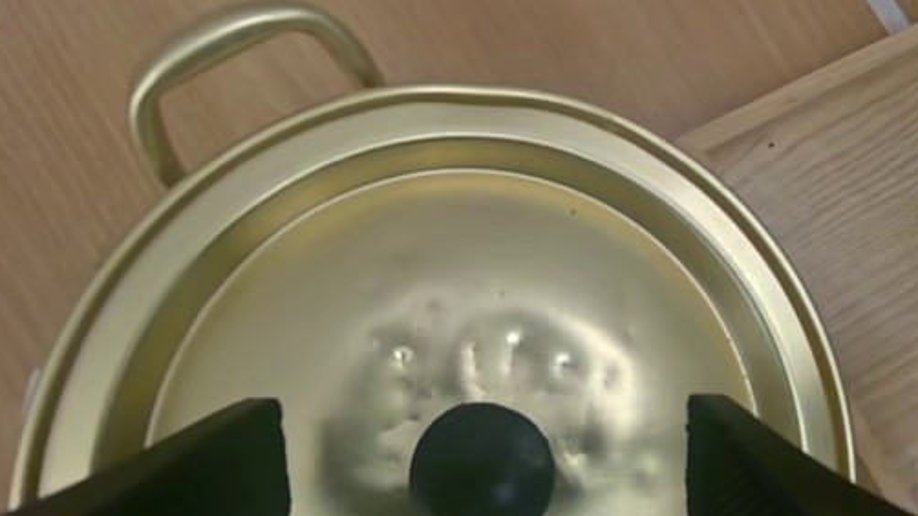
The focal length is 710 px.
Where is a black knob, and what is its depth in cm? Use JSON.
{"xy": [483, 473], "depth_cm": 12.2}
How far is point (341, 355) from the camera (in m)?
0.148
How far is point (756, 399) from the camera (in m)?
0.167
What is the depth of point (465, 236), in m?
0.162
